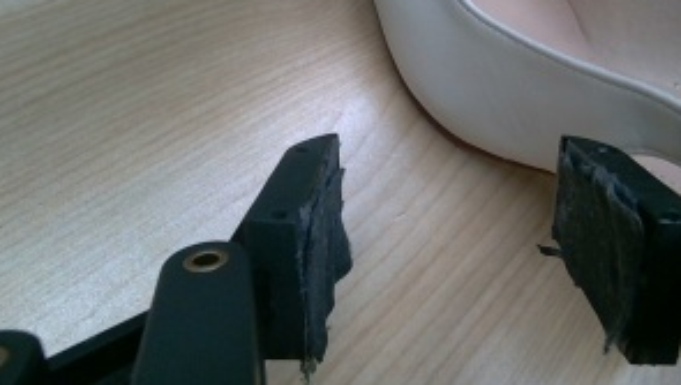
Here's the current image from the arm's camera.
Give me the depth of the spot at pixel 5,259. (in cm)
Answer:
Its depth is about 12.3 centimetres.
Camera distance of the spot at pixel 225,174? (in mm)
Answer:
It's 139 millimetres away.
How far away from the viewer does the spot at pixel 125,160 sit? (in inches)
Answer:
Roughly 5.3 inches.
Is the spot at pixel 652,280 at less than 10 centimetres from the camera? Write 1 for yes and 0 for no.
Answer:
1
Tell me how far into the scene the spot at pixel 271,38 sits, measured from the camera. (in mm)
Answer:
Looks like 157 millimetres.
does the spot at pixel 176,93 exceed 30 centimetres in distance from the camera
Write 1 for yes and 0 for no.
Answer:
0
